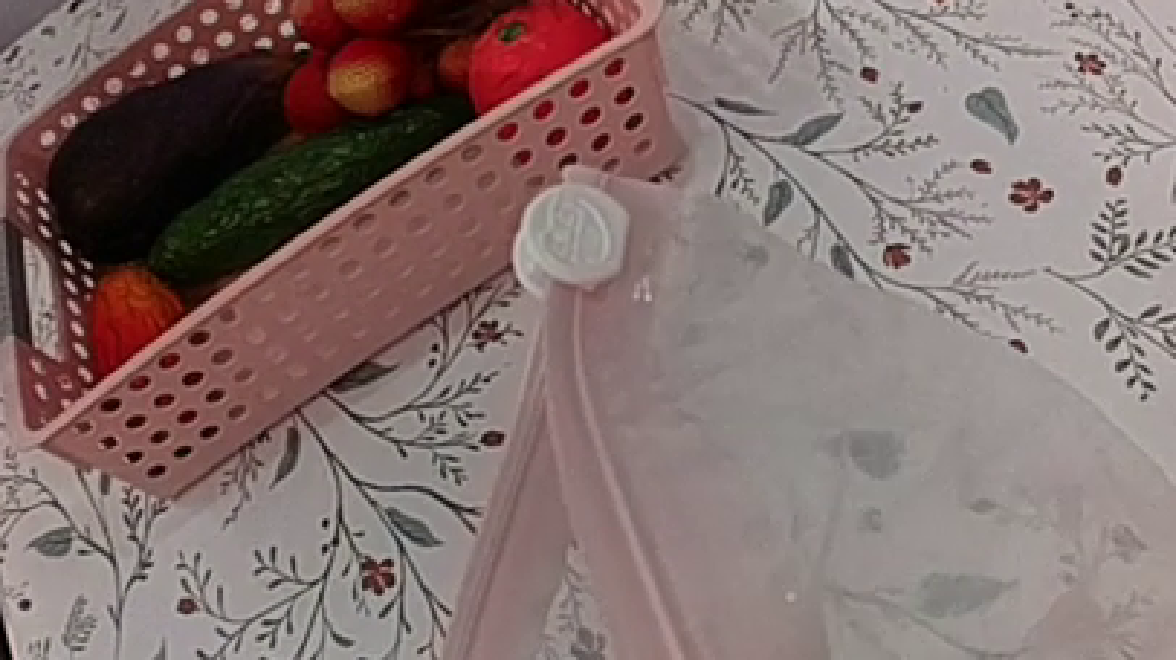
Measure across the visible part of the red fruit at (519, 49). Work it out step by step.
Real span ≈ 5.2 cm
Opposite edges: (469, 80), (584, 11)
Span in pixels = √((584 − 469)² + (80 − 11)²) = 134 px
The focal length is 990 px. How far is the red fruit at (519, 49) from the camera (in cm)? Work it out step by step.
Distance = focal length × real span / span in pixels = 990 × 5.2 / 134 = 38.4 cm
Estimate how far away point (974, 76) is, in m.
0.399
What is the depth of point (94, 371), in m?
0.372
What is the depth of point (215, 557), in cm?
35.8
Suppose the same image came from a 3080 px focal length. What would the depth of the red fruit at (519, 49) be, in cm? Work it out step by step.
Distance = focal length × real span / span in pixels = 3080 × 5.2 / 134 = 119.5 cm
